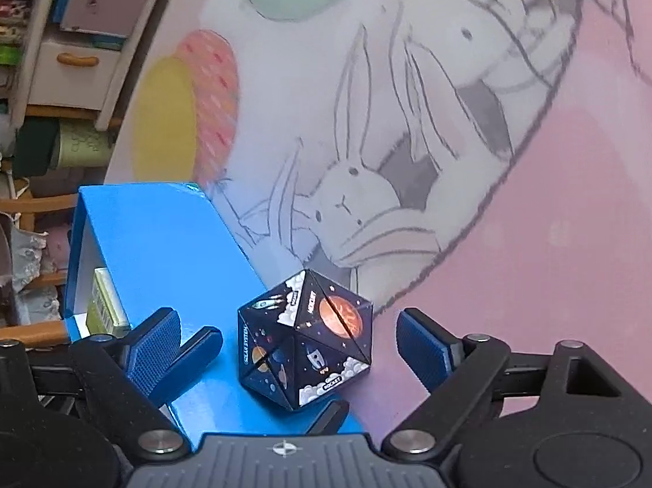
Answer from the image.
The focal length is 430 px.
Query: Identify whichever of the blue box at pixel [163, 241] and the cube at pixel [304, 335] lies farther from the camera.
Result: The blue box.
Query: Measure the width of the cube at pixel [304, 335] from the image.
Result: 7.7 centimeters.
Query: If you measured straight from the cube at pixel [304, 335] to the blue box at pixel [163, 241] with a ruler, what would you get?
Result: 12.5 centimeters.
